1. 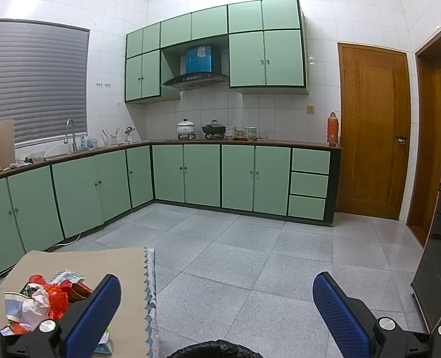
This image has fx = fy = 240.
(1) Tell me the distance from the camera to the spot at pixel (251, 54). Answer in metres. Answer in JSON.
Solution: {"value_m": 2.28}
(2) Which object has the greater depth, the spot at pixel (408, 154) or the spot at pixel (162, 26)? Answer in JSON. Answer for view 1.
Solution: {"value": "spot at pixel (162, 26)"}
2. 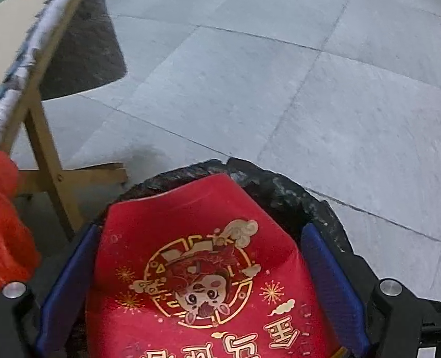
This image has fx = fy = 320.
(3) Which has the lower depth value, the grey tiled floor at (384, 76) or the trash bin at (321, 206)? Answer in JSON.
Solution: {"value": "trash bin"}
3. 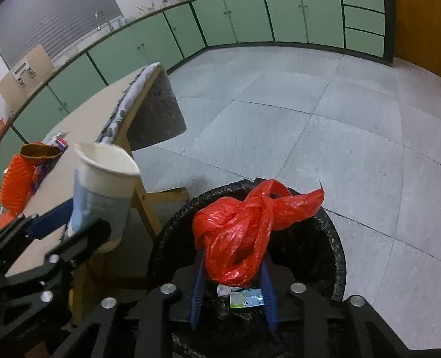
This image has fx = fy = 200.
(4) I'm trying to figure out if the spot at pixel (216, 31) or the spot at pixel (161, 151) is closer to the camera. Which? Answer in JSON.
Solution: {"value": "spot at pixel (161, 151)"}
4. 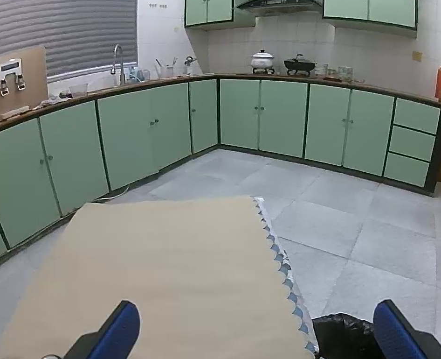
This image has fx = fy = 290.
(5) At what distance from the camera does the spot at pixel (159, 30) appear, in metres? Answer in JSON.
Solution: {"value_m": 2.72}
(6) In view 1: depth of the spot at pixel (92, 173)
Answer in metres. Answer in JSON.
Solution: {"value_m": 2.09}
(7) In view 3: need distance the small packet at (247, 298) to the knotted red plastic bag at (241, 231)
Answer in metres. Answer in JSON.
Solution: {"value_m": 0.37}
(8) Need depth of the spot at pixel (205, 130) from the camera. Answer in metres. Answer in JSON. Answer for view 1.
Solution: {"value_m": 2.78}
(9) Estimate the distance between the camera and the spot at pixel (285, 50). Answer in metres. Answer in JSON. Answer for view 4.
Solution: {"value_m": 2.85}
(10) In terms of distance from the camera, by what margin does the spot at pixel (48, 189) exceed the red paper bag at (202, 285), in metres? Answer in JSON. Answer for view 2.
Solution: {"value_m": 0.33}
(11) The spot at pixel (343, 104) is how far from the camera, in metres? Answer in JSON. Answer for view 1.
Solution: {"value_m": 2.41}
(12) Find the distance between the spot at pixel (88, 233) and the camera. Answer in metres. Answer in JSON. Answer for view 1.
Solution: {"value_m": 2.10}
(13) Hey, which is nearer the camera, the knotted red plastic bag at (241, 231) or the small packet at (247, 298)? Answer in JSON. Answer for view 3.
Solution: {"value": "knotted red plastic bag"}
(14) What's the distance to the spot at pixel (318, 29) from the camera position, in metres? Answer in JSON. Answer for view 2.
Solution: {"value_m": 1.04}
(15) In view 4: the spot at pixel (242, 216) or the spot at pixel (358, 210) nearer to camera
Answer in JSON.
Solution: {"value": "spot at pixel (242, 216)"}
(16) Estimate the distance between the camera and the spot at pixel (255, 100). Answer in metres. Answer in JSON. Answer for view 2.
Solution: {"value_m": 0.90}
